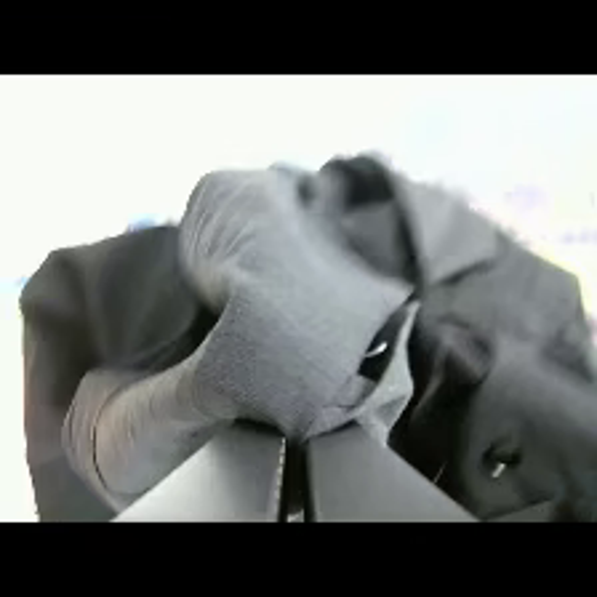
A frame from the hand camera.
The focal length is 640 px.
Find the distance between the surface at [561, 134] and the camera. Reply in plain English. -> Estimated at 22.7 in.
What's the camera depth reading for the surface at [499, 169]? Reply in plain English. -> Depth: 21.4 in.
distance from camera to the surface at [566, 105]? Reply in plain English. -> Estimated at 22.8 in.
I'm checking: the surface at [505, 107] further than 30 in from the camera? Write 1 for yes and 0 for no. -> 0
